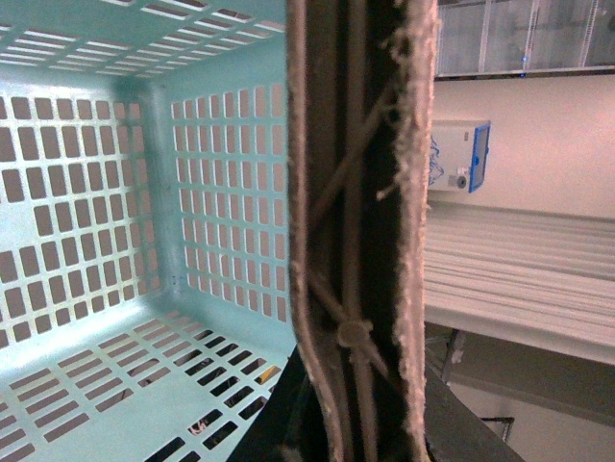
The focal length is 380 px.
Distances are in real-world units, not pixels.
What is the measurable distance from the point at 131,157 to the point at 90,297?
0.395ft

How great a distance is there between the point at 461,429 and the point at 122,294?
327 mm

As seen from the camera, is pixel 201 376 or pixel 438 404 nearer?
pixel 438 404

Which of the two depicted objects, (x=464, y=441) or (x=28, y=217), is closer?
(x=464, y=441)

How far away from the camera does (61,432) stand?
24.3cm

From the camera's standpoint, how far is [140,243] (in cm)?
33.9

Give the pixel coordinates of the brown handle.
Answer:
(356, 192)

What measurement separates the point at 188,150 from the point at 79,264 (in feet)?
0.41

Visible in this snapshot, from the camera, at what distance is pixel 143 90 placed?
12.19 inches

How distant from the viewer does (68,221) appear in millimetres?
289

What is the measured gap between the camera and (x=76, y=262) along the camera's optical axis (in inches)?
11.77

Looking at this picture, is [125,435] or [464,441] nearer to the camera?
[464,441]

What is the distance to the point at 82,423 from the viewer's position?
0.25 meters

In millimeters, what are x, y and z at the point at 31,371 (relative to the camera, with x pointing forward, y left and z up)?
(284, 206, -101)

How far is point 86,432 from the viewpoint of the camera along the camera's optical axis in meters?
0.24

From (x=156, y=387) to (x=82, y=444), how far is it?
0.06 m

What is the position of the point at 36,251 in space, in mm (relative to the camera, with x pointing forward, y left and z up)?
(276, 197, -11)

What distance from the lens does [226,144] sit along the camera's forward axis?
0.29 m
